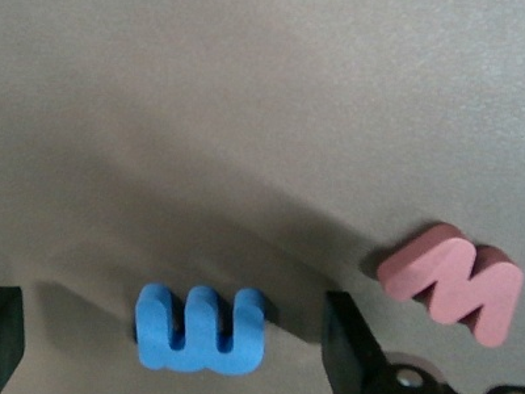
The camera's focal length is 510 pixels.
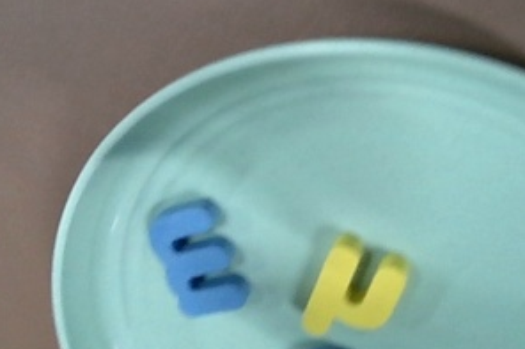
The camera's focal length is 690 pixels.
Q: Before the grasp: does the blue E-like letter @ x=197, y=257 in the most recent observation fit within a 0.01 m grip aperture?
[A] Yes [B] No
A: B
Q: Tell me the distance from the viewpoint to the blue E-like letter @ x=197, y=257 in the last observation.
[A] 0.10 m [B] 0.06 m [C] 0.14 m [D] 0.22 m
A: D
